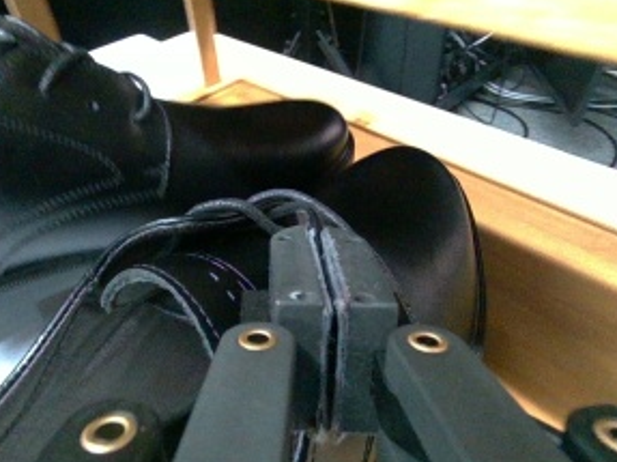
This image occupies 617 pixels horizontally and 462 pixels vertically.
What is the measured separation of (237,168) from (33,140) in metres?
0.089

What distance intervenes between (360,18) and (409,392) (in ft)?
5.524

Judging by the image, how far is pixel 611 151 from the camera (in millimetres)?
1729

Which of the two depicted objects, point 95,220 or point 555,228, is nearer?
point 95,220

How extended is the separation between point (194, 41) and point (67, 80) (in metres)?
0.277

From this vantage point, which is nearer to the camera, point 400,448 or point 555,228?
point 400,448

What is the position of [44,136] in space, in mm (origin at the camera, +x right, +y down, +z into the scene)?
(-88, -32, 148)

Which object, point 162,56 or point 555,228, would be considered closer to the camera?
point 555,228

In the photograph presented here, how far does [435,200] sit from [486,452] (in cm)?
16.5

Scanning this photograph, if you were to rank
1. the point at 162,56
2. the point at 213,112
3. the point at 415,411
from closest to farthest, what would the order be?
1. the point at 415,411
2. the point at 213,112
3. the point at 162,56

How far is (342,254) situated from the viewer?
94 millimetres

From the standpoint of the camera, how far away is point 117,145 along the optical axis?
167mm

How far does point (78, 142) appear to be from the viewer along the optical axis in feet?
0.513

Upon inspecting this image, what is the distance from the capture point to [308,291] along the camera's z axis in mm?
82

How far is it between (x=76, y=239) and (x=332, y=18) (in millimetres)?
1611

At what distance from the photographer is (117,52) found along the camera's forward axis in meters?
0.534

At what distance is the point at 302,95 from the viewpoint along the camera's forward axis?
42.9cm

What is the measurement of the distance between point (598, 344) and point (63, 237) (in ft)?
0.806

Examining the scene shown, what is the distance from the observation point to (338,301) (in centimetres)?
7.9

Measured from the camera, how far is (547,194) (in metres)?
0.321

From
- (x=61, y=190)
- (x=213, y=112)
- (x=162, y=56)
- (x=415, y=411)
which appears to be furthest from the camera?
(x=162, y=56)

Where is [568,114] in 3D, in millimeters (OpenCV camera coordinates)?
(841, -378, 1590)

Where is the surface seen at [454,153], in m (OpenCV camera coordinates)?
(0.106, -0.057, 0.353)
